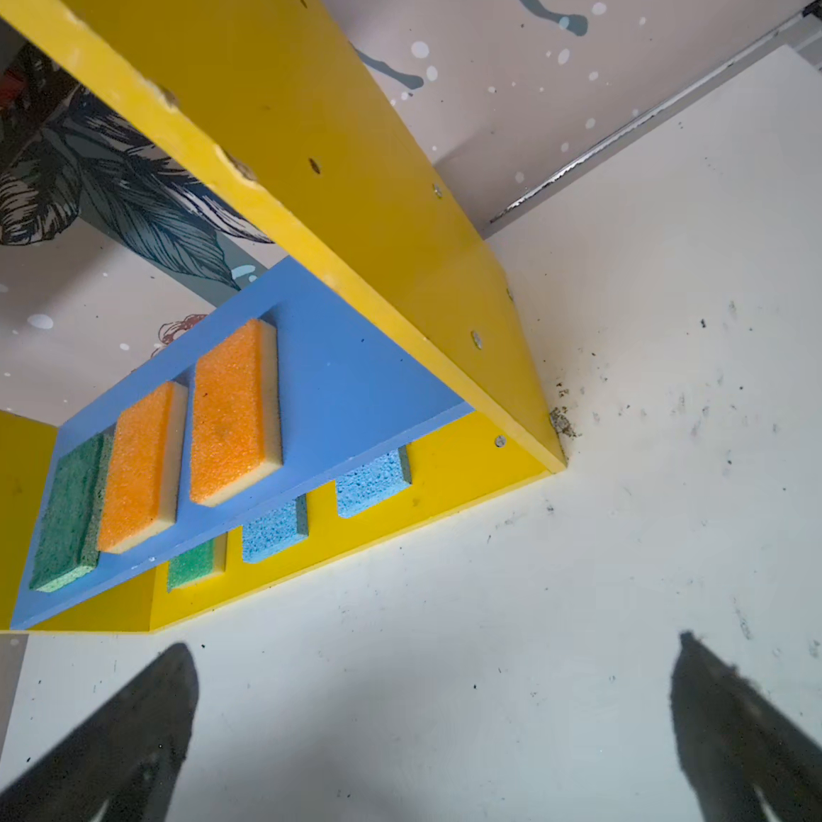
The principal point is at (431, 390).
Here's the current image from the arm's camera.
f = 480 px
Relative to the gripper's fingertips, what are the x, y and z of the green sponge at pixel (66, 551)? Camera axes x right, y down, z forward; units cm.
(-30.2, 7.2, 29.8)
